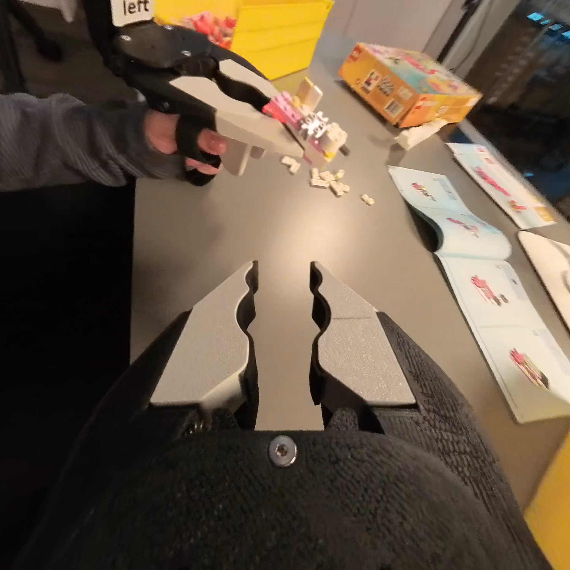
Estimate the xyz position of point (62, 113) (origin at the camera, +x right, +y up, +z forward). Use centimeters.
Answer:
(-19.4, 14.9, 20.8)

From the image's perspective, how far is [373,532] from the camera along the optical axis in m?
0.040

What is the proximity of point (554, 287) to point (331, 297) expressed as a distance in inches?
17.40

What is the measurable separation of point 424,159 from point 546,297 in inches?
11.81

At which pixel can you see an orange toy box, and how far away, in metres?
(410, 83), 0.448 metres

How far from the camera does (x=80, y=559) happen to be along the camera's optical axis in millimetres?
38

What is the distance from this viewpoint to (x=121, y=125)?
211 millimetres

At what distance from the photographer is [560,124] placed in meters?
2.879

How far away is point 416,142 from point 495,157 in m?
0.238

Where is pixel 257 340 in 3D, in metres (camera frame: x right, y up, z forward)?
(-0.023, -0.047, 0.201)

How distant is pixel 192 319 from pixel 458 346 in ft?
0.912

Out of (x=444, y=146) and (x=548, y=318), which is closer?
(x=548, y=318)

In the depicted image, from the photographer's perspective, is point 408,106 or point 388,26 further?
point 388,26

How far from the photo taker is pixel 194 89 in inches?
6.56

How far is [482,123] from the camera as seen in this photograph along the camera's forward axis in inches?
116.02

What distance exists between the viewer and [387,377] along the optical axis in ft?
0.227

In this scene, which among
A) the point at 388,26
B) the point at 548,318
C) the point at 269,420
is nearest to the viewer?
the point at 269,420

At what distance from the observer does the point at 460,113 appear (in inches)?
22.42
